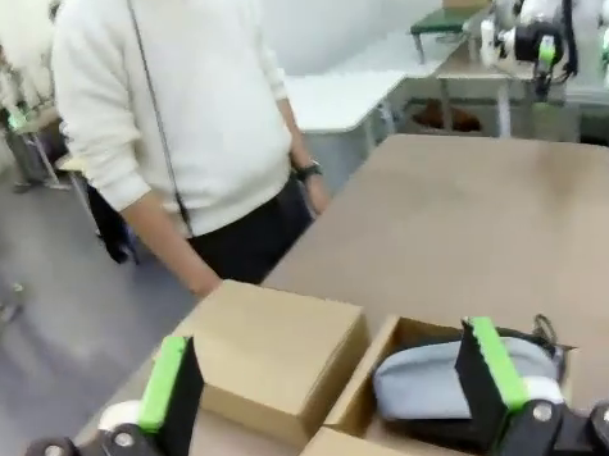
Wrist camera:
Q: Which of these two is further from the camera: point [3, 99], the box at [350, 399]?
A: I think point [3, 99].
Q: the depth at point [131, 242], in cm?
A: Somewhere near 254.9cm.
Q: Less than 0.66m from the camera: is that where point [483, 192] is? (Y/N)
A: N.
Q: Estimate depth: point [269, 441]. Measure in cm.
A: I'd say 55.7cm.
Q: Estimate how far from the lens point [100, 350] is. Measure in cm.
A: Approximately 217.4cm.
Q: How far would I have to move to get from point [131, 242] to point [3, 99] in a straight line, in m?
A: It comes to 3.422m.
